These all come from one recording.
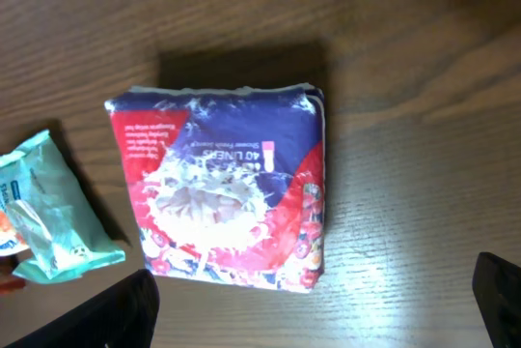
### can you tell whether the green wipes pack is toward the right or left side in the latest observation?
left

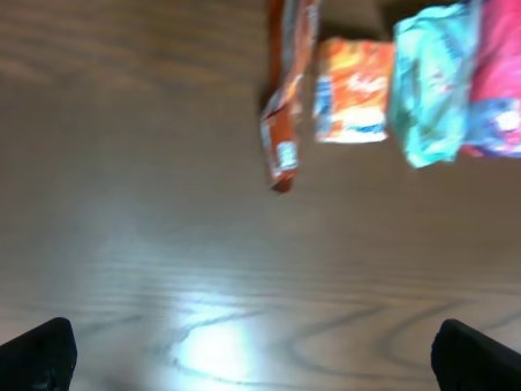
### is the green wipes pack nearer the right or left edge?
right

